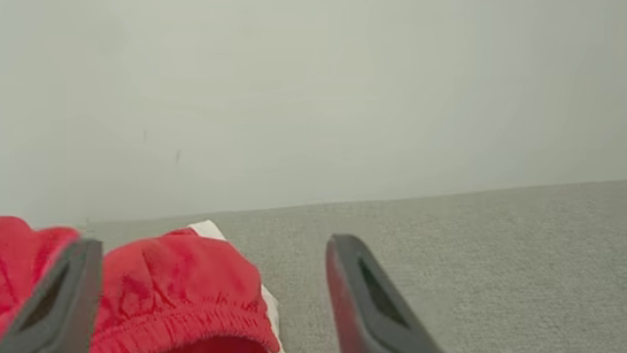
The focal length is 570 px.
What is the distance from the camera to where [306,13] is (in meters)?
0.571

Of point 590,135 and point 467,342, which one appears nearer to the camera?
point 467,342

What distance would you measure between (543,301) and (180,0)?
426 millimetres

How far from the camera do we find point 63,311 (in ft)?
0.283

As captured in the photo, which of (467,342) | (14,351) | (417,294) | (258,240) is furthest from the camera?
(258,240)

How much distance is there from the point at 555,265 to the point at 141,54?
42.7cm

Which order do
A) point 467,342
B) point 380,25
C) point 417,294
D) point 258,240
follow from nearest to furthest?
point 467,342, point 417,294, point 258,240, point 380,25

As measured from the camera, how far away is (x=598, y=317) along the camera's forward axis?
0.303 m

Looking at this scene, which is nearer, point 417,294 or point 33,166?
point 417,294

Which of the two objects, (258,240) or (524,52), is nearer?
(258,240)

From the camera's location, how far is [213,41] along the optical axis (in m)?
0.575

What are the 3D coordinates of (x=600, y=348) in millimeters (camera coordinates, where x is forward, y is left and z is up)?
(280, -136, -83)

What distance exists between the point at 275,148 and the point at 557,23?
11.60 inches

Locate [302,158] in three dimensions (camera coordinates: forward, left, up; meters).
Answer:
(0.620, 0.013, 0.020)

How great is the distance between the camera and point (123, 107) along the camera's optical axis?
0.591 metres

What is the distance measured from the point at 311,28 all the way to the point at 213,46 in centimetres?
9.9

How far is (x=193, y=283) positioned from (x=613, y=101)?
0.528 m

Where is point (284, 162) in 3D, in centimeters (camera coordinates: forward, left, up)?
(62.0, 3.3, 1.5)

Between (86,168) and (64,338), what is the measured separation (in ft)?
1.879

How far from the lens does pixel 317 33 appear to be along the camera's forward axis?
1.898 ft

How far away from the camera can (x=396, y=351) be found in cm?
8.3

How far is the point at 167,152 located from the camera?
0.610 m

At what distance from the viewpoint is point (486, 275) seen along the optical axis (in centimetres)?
34.7
